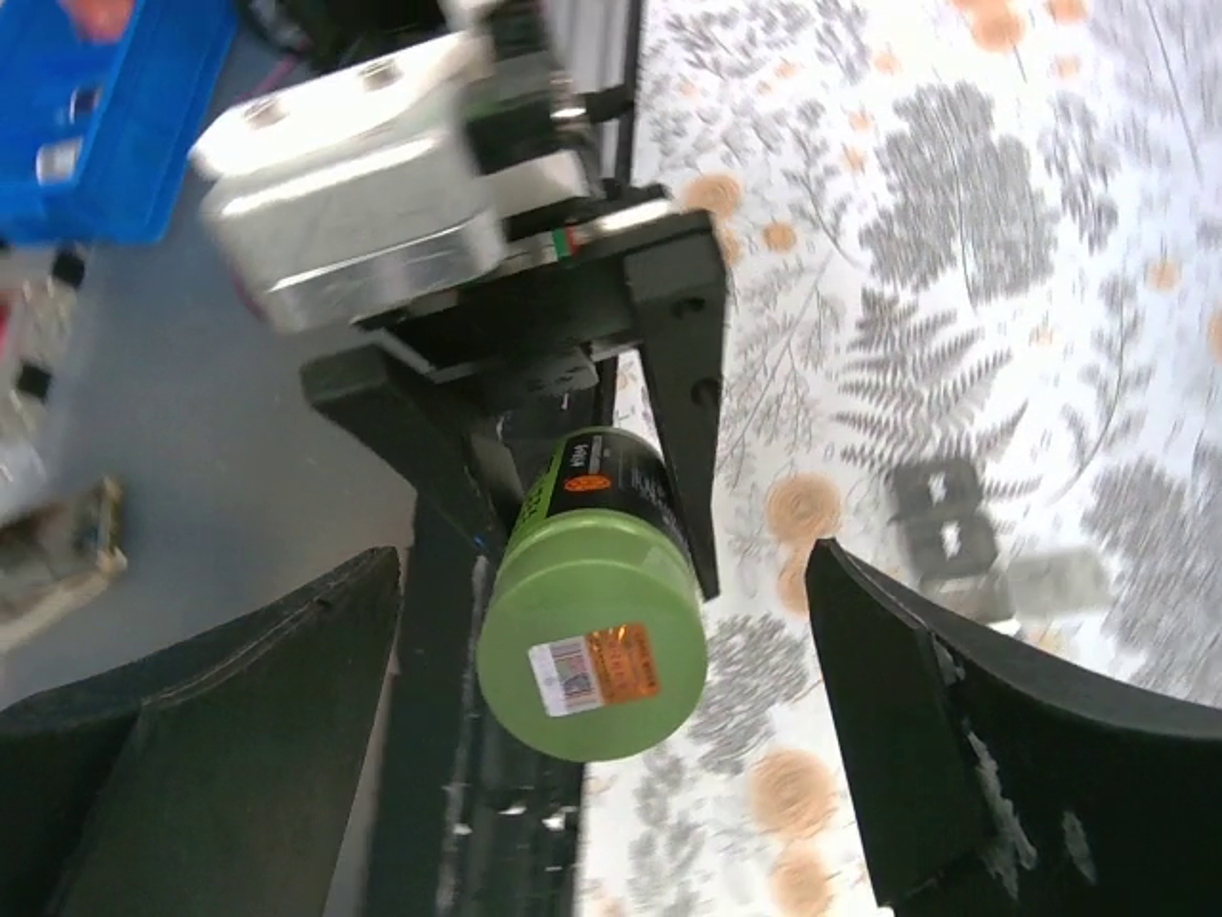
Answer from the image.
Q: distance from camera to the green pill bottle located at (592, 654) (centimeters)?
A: Approximately 16.0 cm.
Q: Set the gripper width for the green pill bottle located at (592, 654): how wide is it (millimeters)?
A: Approximately 46 mm.
